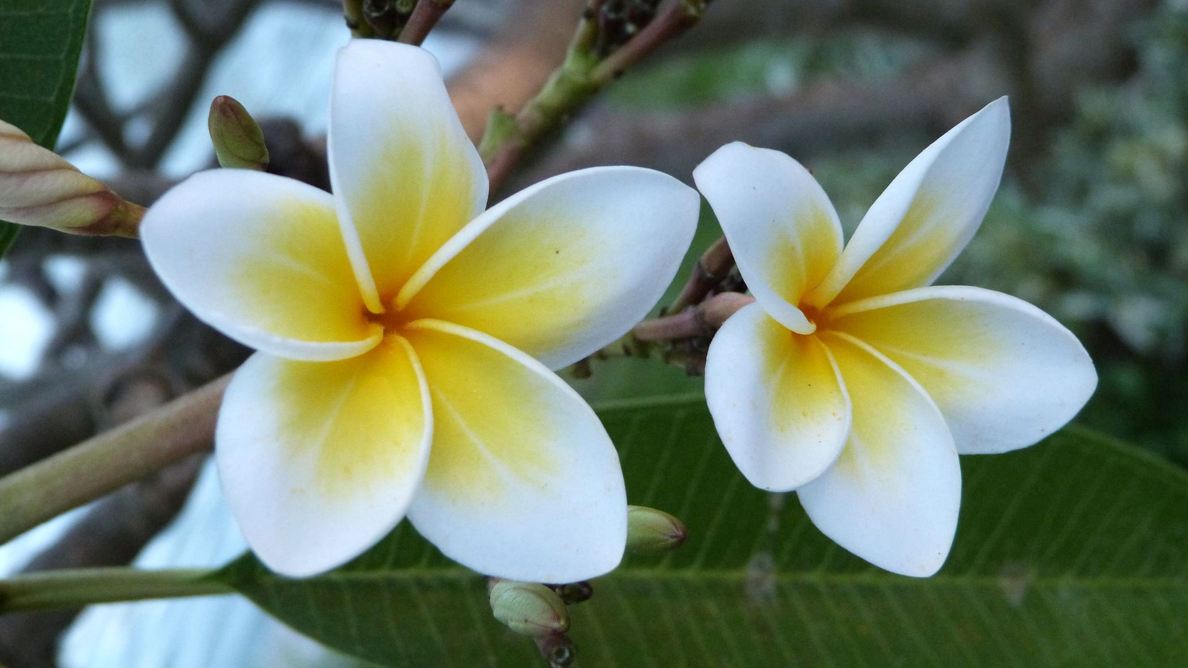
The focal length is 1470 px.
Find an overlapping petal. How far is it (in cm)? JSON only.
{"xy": [561, 262], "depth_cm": 19.0}
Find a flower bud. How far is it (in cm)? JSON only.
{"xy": [529, 608], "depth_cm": 19.7}
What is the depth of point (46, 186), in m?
0.195
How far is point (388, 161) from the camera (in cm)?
18.4
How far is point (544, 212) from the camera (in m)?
0.186
